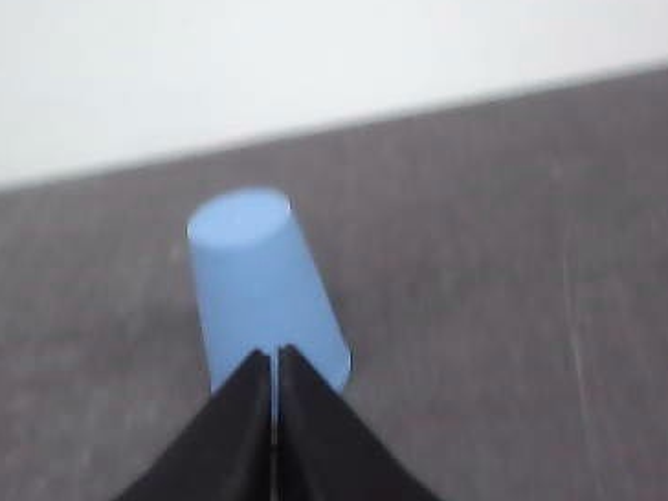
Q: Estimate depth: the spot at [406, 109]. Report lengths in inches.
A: about 30.6in
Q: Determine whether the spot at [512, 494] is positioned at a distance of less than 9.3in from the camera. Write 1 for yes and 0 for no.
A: 0
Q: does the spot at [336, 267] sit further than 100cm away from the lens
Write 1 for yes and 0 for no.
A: 0
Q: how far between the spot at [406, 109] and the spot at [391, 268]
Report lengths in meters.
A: about 0.262m
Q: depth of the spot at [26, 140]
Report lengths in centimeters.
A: about 78.3cm
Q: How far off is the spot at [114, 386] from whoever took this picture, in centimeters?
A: about 50.6cm
